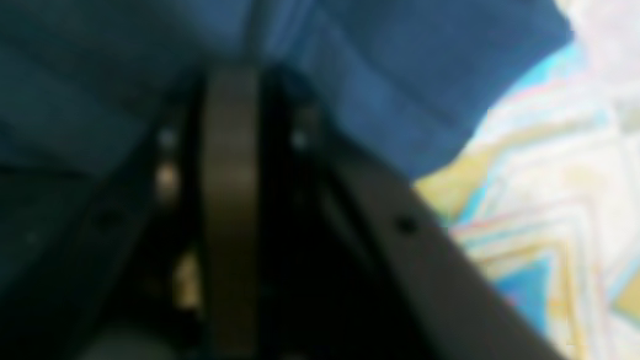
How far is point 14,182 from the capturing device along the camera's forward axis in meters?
0.122

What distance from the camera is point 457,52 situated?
4.77 inches

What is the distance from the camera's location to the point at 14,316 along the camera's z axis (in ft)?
0.215

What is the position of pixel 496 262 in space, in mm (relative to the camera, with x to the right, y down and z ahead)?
(35, 17, 142)

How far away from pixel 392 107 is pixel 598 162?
45mm

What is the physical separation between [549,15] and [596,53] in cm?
1.4

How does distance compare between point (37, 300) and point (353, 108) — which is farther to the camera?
point (353, 108)

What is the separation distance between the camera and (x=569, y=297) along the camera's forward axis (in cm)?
14.3

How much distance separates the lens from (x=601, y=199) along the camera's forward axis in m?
0.139

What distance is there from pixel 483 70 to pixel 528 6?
0.046ft

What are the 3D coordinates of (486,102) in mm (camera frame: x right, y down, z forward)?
(30, -14, 128)

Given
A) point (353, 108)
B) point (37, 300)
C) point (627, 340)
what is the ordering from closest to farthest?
point (37, 300) → point (353, 108) → point (627, 340)

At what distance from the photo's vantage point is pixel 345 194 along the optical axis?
0.088 m

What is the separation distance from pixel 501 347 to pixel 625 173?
86 millimetres

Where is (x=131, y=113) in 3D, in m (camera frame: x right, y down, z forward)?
(-0.035, -0.012, 0.121)

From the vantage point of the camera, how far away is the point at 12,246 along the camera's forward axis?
12.5 centimetres

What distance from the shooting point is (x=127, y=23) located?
117 millimetres

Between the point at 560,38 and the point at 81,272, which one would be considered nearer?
the point at 81,272

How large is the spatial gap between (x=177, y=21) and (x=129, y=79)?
1.4 cm

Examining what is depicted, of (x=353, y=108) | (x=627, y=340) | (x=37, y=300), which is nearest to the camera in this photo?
(x=37, y=300)

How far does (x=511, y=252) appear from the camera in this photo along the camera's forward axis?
0.463 ft
